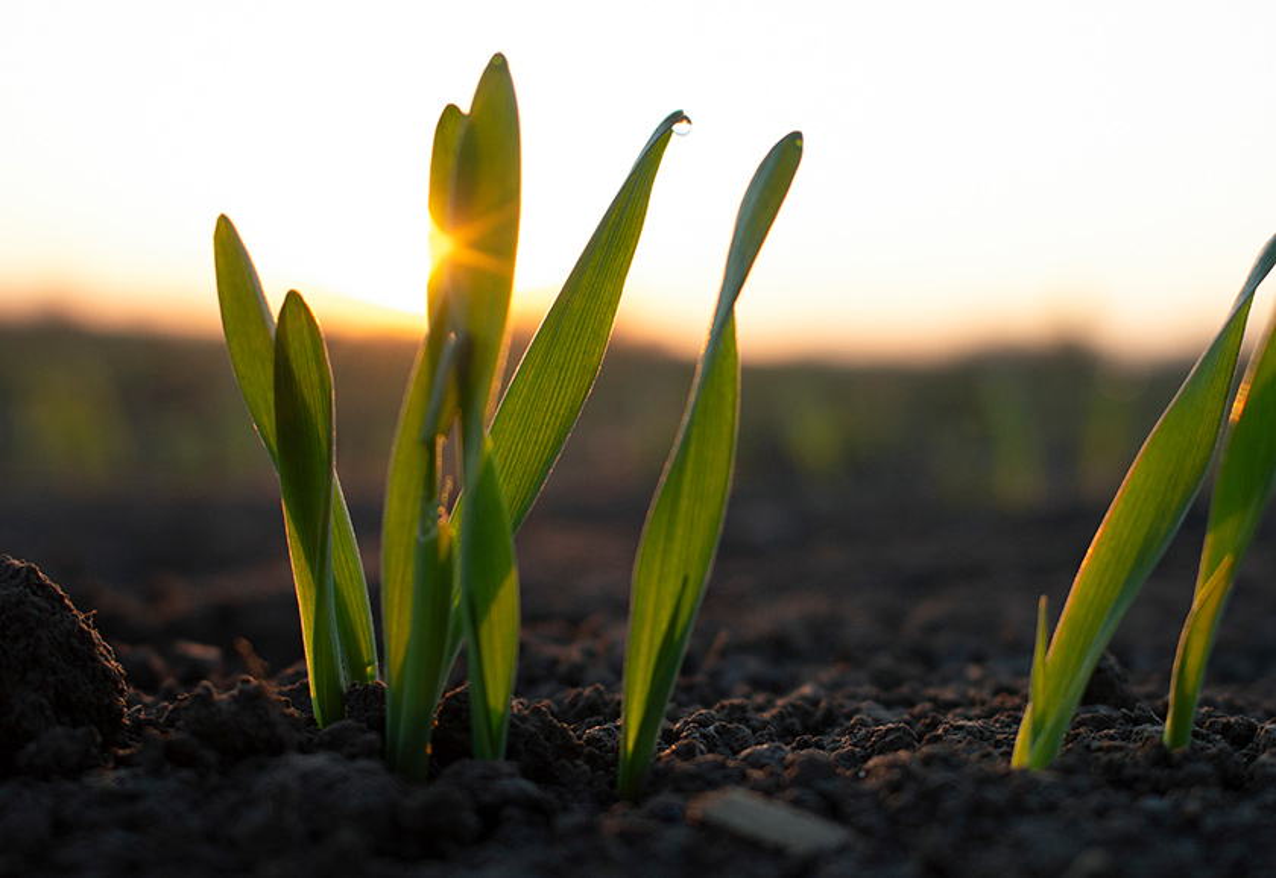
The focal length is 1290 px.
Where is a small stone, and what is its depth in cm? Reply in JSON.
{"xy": [767, 822], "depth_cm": 14.5}
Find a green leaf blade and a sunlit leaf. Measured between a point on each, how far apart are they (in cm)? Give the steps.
Green leaf blade: at (694, 492), depth ≈ 16.2 cm
Sunlit leaf: at (423, 520), depth ≈ 15.5 cm
Gap across the image ≈ 3.3 cm
Depth gap = 16.2 - 15.5 = 0.7 cm
Distance = √(gap across the image² + depth gap²) = √(3.3² + 0.7²) = 3.4 cm
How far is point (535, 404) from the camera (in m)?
0.176
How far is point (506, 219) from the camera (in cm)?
15.2
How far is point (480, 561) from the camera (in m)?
0.157
